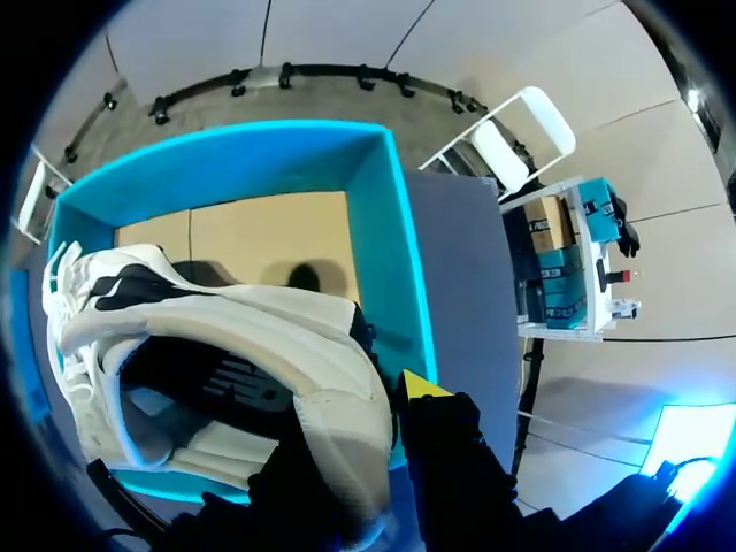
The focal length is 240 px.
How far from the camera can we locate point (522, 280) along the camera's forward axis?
124.5 cm

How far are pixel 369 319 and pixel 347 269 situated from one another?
6.8 cm

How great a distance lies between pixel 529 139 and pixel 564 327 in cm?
166.2

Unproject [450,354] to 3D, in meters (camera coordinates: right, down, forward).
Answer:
(0.106, 0.114, 0.363)

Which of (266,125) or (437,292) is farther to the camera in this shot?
(437,292)

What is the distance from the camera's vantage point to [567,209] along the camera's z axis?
99.9cm

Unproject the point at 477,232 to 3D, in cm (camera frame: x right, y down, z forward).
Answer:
(16.9, -9.0, 40.7)

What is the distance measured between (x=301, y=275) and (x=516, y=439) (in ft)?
6.72

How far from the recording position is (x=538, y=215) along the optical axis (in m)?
1.02

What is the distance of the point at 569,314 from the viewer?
0.98 m

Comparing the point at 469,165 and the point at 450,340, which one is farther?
the point at 469,165

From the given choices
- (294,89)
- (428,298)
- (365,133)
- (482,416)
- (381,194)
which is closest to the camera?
(365,133)

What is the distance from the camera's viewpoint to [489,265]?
0.41 meters

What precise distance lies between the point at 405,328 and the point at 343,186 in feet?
0.66

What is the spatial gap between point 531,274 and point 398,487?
49.50 inches

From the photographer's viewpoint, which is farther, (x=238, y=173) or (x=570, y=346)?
(x=570, y=346)

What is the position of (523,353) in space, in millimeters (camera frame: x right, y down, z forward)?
(1066, 537, 1568)

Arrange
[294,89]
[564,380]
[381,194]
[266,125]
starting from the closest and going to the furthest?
[266,125], [381,194], [294,89], [564,380]

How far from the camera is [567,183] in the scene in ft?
2.86

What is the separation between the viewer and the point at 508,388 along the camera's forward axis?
0.42 m

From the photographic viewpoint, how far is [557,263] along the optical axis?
100.8cm

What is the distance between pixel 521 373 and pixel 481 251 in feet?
5.32

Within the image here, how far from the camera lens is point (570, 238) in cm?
100.9
